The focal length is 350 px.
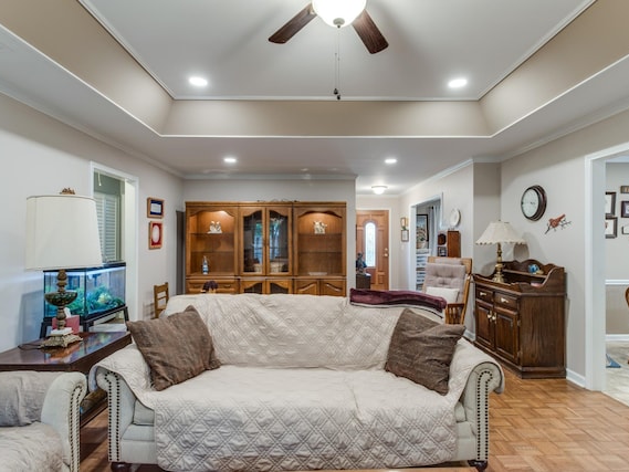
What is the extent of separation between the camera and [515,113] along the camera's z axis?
3011 mm

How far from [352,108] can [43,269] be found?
2715mm

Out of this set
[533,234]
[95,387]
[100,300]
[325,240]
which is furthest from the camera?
[325,240]

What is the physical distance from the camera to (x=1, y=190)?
7.63 feet

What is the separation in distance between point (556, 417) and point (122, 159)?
457 cm

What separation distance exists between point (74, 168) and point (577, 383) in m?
4.82

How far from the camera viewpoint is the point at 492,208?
4.44 meters

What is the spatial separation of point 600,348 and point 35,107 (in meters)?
4.90

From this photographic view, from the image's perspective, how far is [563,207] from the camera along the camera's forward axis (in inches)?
131

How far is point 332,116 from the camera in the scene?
342 cm

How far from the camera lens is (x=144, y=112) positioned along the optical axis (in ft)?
10.1

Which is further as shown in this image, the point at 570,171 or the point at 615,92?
the point at 570,171

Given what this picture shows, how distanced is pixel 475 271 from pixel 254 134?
3153mm

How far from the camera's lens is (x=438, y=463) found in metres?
1.87

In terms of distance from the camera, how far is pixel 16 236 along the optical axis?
95.5 inches

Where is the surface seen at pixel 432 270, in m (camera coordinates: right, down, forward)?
(1.56, 0.45, 4.57)

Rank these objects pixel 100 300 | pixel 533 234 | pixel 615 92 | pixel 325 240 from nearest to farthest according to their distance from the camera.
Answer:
pixel 615 92 → pixel 100 300 → pixel 533 234 → pixel 325 240

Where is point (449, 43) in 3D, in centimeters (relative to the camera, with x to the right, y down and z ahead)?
(93, -132, 238)

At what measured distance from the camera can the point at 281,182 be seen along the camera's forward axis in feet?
18.1

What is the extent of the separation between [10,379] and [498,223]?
13.9ft

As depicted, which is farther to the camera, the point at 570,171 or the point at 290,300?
the point at 570,171

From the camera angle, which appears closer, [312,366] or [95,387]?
[95,387]

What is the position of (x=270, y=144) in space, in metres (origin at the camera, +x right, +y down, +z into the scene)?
(-0.47, -0.98, 3.77)
